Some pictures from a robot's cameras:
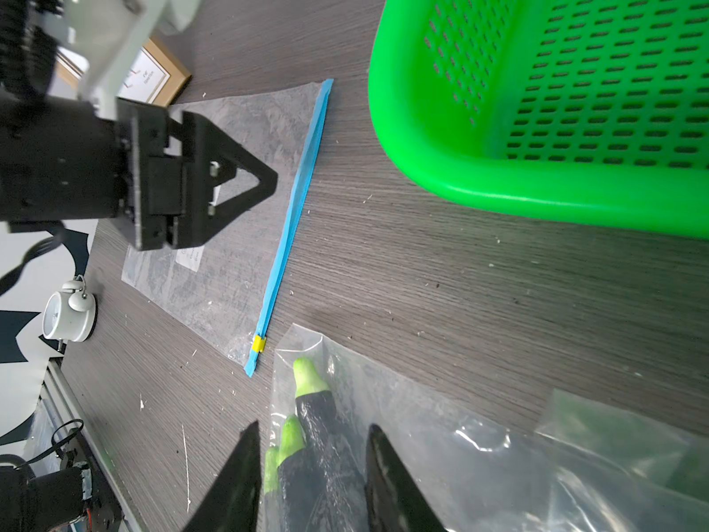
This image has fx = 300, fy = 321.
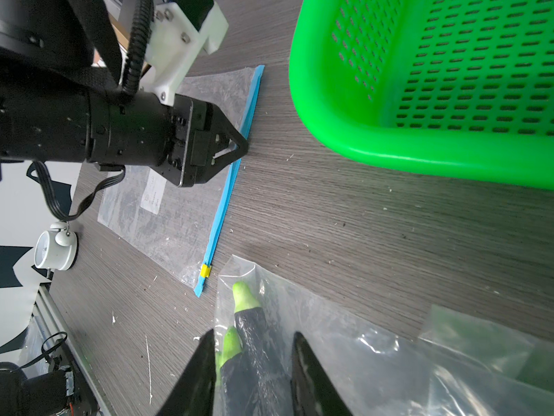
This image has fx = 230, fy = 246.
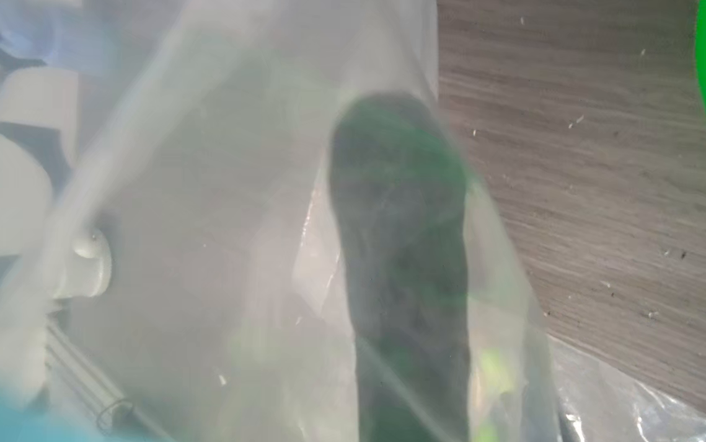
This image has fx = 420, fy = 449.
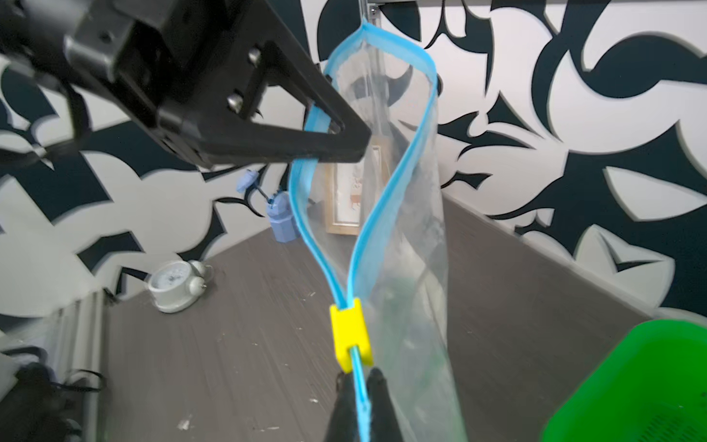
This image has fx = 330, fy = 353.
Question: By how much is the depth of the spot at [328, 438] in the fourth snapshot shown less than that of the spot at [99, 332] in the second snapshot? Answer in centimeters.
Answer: 30.8 cm

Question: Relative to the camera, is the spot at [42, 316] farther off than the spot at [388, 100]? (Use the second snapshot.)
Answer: Yes

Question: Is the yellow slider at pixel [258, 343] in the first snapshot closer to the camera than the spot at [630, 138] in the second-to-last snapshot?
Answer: No

